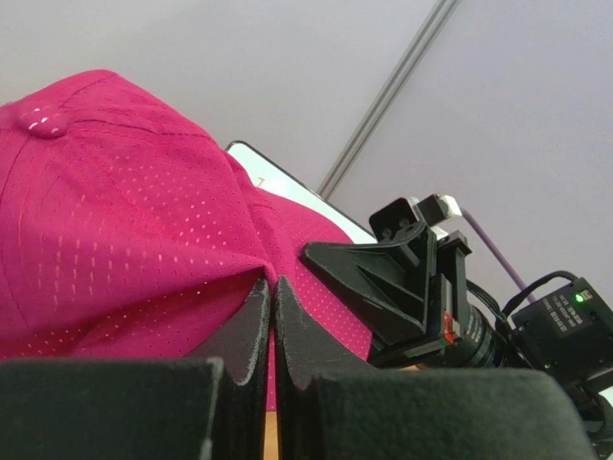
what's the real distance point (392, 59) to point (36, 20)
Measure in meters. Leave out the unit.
0.69
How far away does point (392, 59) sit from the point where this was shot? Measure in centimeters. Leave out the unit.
93
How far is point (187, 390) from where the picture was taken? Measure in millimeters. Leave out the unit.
32
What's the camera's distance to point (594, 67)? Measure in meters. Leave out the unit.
0.73
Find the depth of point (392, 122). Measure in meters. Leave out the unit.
0.99
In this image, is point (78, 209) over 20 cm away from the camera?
no
